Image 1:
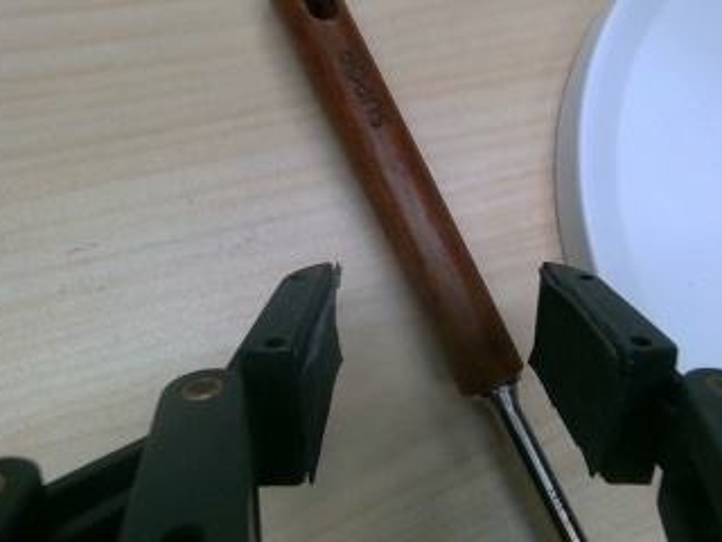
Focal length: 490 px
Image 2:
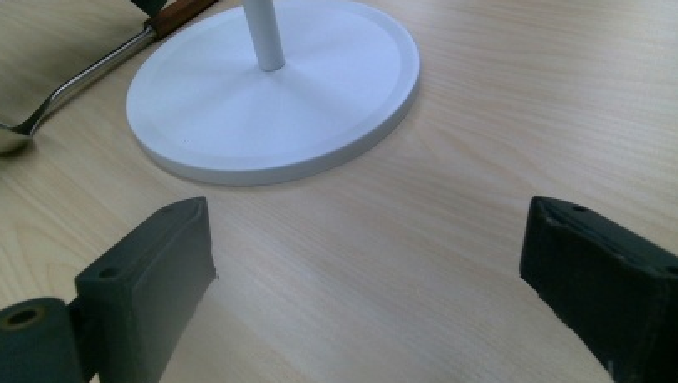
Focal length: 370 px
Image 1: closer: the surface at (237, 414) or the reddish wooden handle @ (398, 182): The surface at (237, 414).
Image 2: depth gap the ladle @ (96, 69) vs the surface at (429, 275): 12.9 centimetres.
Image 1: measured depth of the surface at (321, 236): 13.0 centimetres.
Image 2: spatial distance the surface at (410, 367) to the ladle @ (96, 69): 31.7 centimetres.
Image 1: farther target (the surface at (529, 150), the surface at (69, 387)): The surface at (529, 150).
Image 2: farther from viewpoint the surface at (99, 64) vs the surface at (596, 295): The surface at (99, 64).
